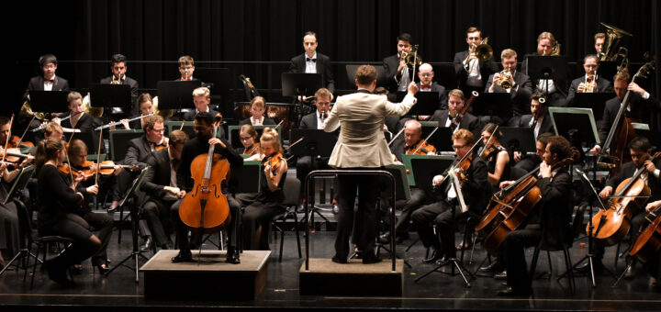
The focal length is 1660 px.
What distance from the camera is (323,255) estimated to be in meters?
14.2

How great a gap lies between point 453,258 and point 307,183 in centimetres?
207

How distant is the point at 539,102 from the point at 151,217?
14.4 feet

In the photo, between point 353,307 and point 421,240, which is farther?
point 421,240

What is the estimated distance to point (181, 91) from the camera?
1717cm

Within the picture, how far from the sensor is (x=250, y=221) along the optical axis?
13.7m

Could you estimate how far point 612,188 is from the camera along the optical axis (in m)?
13.1

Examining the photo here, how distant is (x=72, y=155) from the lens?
41.6 ft

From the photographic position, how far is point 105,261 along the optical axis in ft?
42.8

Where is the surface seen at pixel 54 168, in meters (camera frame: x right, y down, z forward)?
(-2.00, 0.09, 12.01)

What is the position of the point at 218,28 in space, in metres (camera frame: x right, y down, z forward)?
(-1.61, -1.82, 23.67)

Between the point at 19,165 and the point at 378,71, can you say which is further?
the point at 378,71

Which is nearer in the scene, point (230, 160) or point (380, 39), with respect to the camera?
point (230, 160)

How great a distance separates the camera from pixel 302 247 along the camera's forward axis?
15057 millimetres

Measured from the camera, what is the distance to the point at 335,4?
23.8 metres

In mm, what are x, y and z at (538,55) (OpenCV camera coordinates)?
(2180, -1054, 17361)

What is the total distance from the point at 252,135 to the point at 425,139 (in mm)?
1739

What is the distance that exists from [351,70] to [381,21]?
498 cm

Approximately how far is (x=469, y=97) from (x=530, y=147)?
2.38 metres

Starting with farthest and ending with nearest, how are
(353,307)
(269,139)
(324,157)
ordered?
1. (324,157)
2. (269,139)
3. (353,307)

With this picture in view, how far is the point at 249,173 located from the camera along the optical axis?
13.4m

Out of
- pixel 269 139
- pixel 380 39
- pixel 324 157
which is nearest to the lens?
pixel 269 139

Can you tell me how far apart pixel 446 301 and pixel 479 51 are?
7.67 meters
